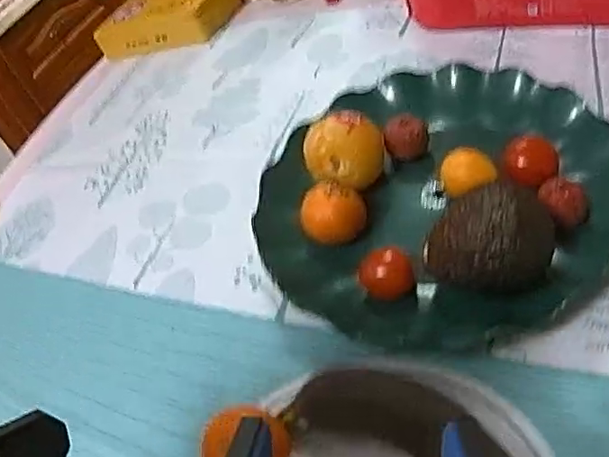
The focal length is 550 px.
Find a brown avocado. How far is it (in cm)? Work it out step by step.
Position in the image: (491, 239)
Edges: (436, 222), (554, 249)
Apparent size = sqrt((554 - 436)^2 + (249 - 222)^2) = 121 px
Physical size: about 6.2 cm
Distance from the camera = focal length * physical size / apparent size = 550 * 6.2 / 121 = 28.2 cm
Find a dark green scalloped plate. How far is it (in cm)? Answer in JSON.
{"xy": [471, 108], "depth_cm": 38.6}
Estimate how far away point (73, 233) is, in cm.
44.6
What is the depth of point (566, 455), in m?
0.245
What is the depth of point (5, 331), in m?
0.400
